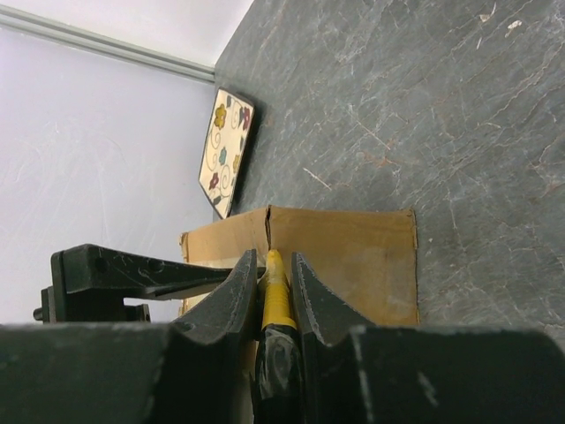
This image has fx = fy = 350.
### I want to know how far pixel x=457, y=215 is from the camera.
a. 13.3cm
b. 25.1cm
b

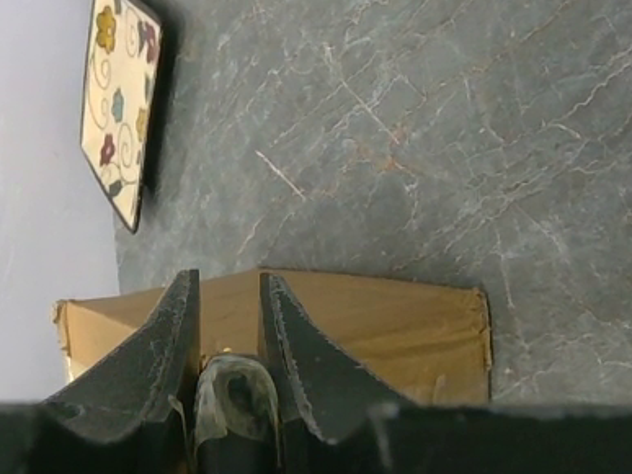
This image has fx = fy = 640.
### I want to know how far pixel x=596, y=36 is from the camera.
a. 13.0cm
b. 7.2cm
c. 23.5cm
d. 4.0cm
c

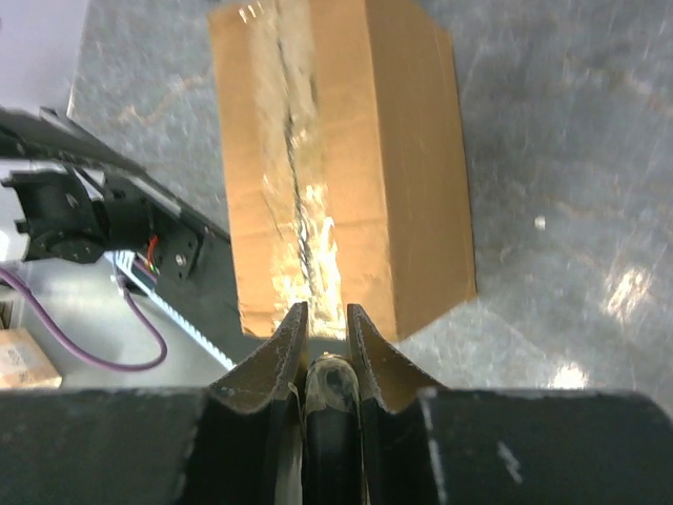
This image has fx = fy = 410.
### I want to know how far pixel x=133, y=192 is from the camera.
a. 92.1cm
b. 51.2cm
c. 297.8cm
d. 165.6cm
b

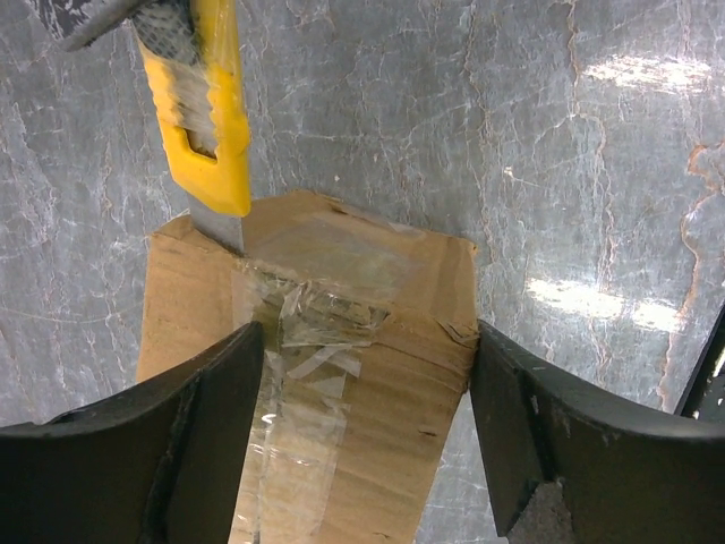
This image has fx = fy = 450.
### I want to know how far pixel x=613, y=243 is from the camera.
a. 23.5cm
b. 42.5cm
a

